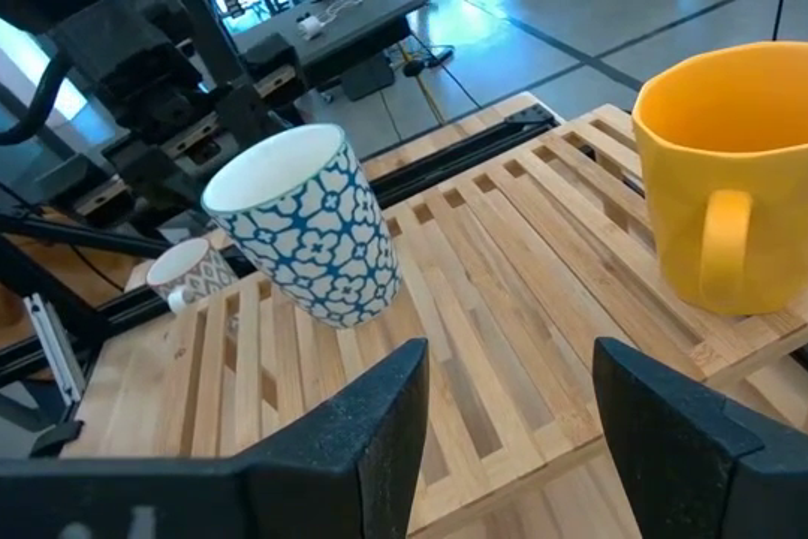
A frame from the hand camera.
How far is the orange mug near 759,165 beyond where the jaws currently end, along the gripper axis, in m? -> 0.073 metres in the pointing direction.
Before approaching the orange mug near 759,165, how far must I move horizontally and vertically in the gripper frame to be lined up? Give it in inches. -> It's 3.5 inches to the right and 1.3 inches up.
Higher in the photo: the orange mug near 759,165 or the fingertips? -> The orange mug near 759,165 is higher in the photo.
